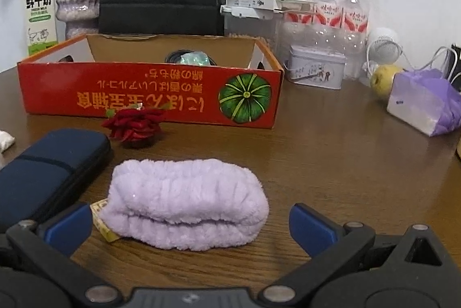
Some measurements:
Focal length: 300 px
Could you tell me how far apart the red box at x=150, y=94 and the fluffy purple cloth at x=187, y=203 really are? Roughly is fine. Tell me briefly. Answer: 19 centimeters or so.
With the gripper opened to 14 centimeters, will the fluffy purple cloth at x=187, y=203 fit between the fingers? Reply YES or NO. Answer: YES.
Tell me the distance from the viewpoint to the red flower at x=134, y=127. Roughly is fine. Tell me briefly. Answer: 28 centimeters from the camera.
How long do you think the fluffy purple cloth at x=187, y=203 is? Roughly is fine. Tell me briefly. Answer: close to 10 centimeters
